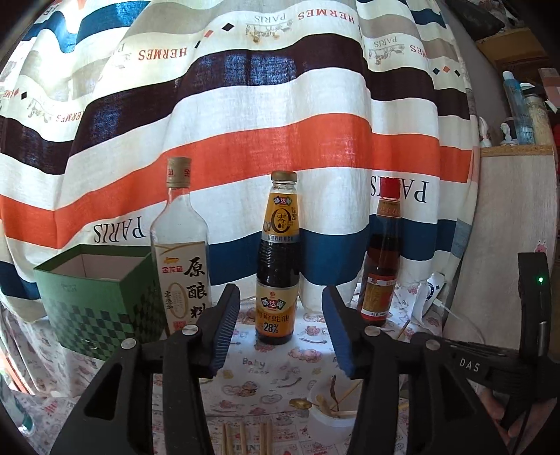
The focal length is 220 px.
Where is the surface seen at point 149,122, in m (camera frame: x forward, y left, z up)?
(0.241, 0.187, 0.162)

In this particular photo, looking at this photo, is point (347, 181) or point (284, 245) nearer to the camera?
point (347, 181)

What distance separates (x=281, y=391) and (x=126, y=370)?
0.297m

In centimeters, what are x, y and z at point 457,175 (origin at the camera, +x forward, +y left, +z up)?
(27.6, -32.2, 10.5)

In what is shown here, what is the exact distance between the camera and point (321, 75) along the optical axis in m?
0.201

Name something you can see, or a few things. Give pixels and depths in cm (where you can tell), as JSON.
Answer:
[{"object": "white label", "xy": [180, 252], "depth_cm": 21.7}, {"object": "yellow label", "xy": [281, 218], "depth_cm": 25.9}, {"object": "open green checked box", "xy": [101, 301], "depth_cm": 16.7}, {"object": "small white cup", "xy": [332, 413]}, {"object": "gold-bowled spoon", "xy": [302, 404], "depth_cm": 19.3}, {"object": "red-capped bottle", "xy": [383, 259], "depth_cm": 31.9}]

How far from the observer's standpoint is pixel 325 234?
0.798 feet

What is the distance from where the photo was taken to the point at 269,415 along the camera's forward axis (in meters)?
0.275

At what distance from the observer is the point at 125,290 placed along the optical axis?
180 millimetres

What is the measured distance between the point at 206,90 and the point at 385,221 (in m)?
0.323

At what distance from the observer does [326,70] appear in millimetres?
197

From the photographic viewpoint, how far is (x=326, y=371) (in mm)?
276

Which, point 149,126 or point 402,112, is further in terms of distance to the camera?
point 402,112

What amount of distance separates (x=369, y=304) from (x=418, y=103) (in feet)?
1.134

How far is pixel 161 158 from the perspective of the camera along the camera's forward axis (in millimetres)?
243

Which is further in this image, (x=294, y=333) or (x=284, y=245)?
(x=294, y=333)

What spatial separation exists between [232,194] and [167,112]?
0.531 ft

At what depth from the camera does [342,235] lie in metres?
0.240
